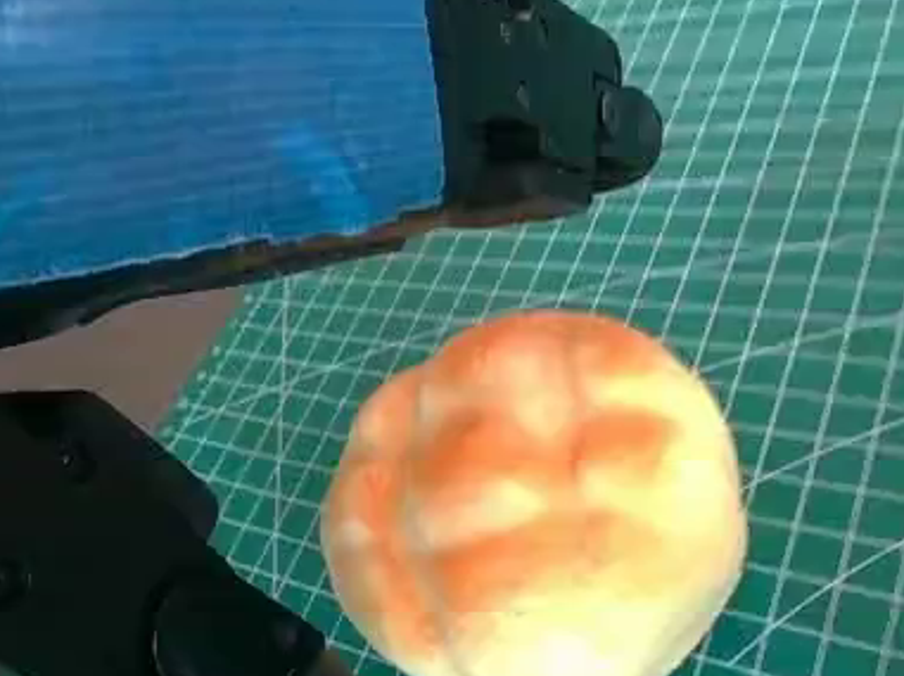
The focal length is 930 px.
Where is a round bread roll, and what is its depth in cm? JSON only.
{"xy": [535, 508], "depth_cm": 14.6}
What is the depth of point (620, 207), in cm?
24.1
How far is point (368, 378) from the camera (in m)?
0.24
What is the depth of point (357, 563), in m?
0.17
